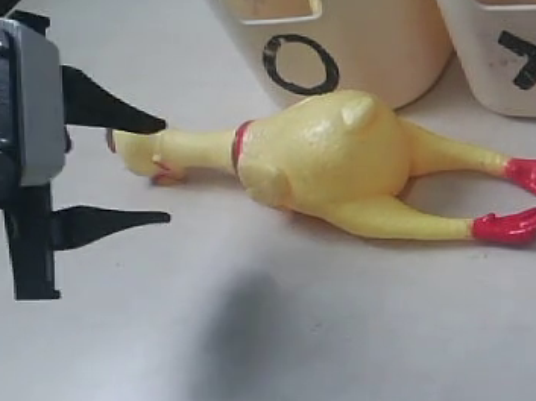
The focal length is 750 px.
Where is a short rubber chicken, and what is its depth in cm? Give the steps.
Position in the image: (334, 157)
Endpoints: (322, 220), (355, 92)
Apparent span = √((355 - 322)² + (220 - 92)²) = 132 px
True span ≈ 8.3 cm
Depth = focal length × true span / apparent span = 750 × 8.3 / 132 = 47.2 cm
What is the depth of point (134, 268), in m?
0.565
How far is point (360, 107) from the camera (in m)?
0.456
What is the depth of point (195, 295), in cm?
52.3
